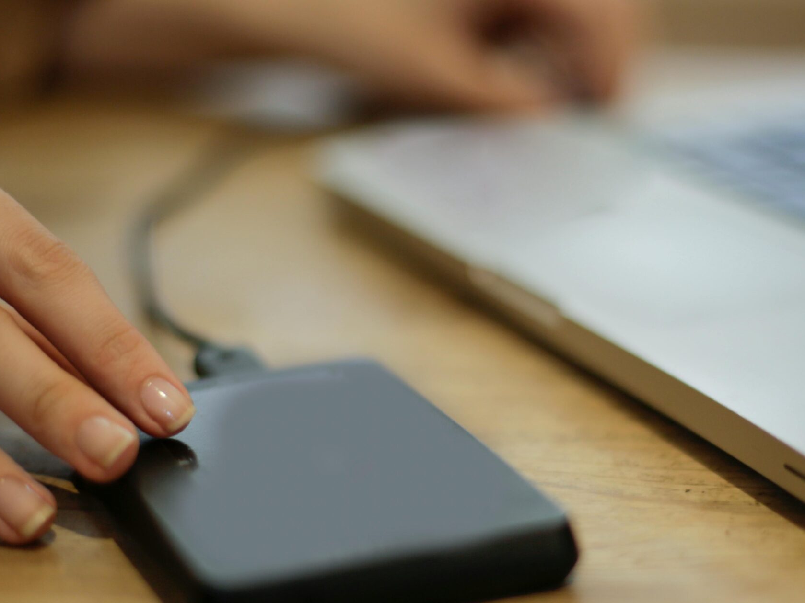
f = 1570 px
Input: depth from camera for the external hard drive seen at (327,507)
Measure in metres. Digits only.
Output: 0.304
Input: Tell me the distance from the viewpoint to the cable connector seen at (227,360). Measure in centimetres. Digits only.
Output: 39.1
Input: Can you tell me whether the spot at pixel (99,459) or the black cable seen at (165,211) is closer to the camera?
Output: spot at pixel (99,459)
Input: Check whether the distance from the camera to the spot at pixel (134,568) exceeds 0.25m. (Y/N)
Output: Y
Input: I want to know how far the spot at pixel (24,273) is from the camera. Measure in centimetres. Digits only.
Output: 34.7
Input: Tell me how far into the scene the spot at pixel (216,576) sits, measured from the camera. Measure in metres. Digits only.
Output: 0.287
